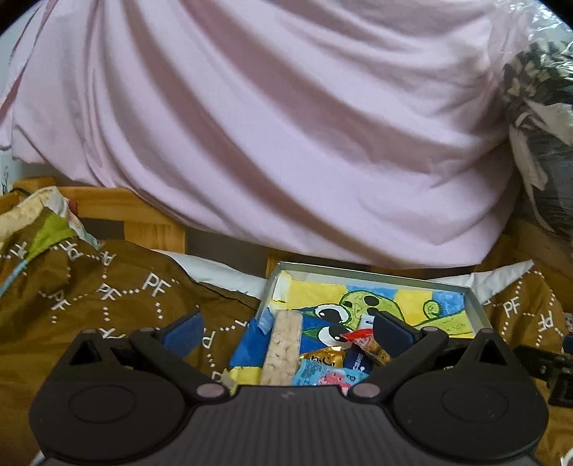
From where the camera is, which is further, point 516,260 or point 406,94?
point 516,260

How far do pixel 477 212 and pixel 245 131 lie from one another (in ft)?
1.537

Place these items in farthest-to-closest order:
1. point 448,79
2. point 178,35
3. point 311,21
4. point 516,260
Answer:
point 516,260
point 448,79
point 311,21
point 178,35

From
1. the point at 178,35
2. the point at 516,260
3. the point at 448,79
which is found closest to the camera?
the point at 178,35

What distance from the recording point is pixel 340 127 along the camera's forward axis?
0.390m

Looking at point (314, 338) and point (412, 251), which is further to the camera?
point (412, 251)

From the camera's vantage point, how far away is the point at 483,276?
1.371ft

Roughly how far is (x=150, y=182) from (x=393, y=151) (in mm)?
403

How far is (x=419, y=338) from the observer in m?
0.099

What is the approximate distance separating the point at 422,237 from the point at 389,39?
384 millimetres

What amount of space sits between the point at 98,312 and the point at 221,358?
16.8 centimetres

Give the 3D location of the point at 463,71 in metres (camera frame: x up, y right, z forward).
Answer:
(0.380, 0.374, 0.379)

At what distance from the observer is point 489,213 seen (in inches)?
18.02

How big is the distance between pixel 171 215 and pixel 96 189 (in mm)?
165

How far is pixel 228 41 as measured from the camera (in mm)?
324

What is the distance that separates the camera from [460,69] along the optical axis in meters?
0.377

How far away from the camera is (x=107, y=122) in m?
0.353

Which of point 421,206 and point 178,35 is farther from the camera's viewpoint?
point 421,206

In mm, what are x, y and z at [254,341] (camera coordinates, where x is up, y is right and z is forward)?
(-110, -41, 303)

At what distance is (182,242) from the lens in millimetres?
421

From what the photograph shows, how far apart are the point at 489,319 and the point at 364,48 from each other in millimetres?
517

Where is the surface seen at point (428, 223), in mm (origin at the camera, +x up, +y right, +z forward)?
(45, 250, 431)

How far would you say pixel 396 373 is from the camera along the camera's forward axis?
64 millimetres
